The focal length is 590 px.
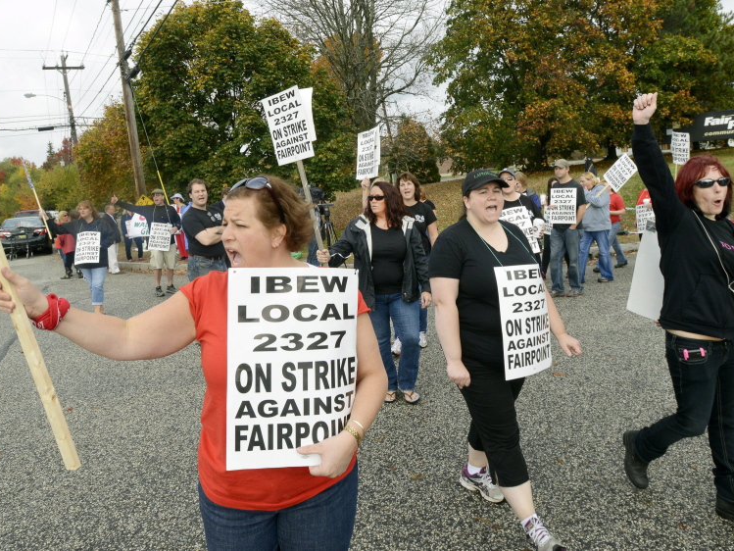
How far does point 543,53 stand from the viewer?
27981mm

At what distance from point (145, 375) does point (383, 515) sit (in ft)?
13.5

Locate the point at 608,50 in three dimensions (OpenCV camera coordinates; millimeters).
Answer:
(11394, -10623, 27749)

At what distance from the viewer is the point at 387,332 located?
5278 millimetres

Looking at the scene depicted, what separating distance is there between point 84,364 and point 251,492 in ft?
20.8

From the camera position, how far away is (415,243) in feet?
17.6

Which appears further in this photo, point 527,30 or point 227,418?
point 527,30

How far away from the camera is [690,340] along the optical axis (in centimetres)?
297

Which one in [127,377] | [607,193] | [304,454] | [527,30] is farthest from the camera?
[527,30]

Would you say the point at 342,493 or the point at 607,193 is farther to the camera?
the point at 607,193

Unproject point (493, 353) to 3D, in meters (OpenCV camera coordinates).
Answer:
(0.66, 0.40, 3.06)

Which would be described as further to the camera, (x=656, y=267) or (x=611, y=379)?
(x=611, y=379)

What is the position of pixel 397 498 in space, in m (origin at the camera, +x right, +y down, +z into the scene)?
(0.19, 1.36, 3.62)

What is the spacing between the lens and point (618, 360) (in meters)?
5.89

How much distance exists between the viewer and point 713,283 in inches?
116

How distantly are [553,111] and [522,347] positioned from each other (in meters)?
26.1

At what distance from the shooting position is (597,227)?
32.3 ft

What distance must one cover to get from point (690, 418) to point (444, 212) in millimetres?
19567

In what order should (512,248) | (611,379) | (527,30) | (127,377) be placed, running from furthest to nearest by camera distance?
1. (527,30)
2. (127,377)
3. (611,379)
4. (512,248)

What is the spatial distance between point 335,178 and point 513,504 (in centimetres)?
1856

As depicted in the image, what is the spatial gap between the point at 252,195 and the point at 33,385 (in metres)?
5.69

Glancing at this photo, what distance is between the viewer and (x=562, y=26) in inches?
1093

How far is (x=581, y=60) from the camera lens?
28.5m
